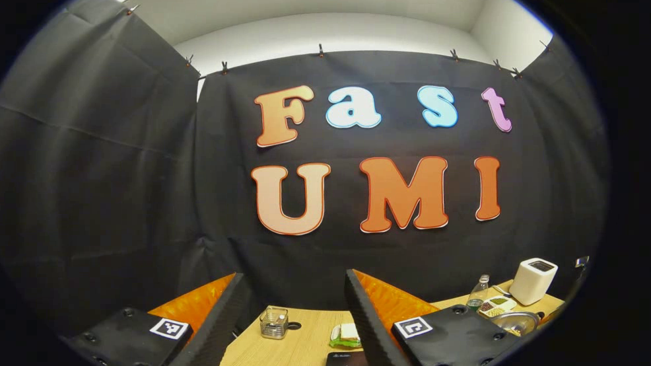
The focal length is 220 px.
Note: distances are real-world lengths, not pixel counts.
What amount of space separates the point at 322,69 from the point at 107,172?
3.583ft

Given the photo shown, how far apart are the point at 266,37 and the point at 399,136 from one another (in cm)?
243.9

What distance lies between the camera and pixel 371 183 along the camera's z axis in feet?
2.64

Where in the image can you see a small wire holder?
[273, 322]

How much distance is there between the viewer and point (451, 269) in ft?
2.42

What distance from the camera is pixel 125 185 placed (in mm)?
415

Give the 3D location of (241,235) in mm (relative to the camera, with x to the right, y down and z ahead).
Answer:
(-356, 263, 839)

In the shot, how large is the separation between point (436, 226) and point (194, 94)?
4.548ft

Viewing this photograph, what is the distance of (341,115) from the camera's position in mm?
892

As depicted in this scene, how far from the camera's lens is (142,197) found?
486 mm

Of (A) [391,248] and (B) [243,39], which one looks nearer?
(A) [391,248]

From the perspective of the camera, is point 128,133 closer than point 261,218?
Yes

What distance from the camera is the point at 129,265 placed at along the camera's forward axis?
1.179 feet

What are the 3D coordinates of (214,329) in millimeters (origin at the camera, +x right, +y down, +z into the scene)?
(-47, 79, 65)

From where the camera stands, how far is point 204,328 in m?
0.06

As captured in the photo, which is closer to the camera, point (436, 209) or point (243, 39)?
point (436, 209)

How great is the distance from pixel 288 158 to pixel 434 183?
0.62 metres

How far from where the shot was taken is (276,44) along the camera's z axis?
1.97 metres

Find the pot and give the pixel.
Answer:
(518, 321)
